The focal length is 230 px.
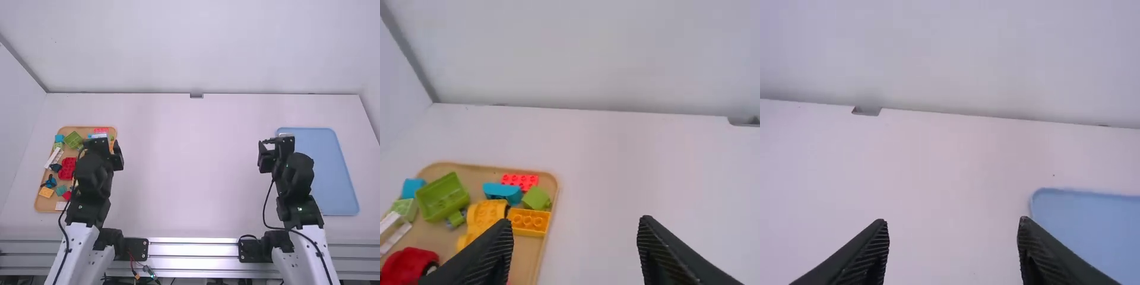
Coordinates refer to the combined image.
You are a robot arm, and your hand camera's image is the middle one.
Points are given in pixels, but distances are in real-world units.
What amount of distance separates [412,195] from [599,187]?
31.1 cm

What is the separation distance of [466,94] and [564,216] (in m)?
0.442

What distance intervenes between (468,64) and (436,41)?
0.258 ft

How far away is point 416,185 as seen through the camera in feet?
1.272

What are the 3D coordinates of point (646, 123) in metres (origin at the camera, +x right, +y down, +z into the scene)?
(0.152, -0.047, 0.501)

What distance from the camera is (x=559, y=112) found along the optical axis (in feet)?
1.800

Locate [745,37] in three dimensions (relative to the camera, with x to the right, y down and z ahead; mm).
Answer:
(302, -190, 408)

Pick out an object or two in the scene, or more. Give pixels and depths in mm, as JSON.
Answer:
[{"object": "red brick", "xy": [519, 181], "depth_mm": 399}, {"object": "orange brick", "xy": [528, 221], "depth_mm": 338}]

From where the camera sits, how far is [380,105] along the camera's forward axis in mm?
475

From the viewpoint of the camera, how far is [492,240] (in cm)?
7.1

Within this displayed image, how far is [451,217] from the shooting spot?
34.4 centimetres

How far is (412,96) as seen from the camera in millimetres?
550

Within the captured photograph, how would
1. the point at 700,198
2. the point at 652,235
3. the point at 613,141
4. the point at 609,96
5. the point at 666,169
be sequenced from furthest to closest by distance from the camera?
the point at 609,96, the point at 613,141, the point at 666,169, the point at 700,198, the point at 652,235

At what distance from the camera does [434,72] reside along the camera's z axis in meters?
0.577

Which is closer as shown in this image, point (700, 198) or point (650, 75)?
point (700, 198)

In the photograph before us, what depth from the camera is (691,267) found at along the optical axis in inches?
2.25

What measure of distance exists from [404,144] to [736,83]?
0.717m

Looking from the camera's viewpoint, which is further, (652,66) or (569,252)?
(652,66)
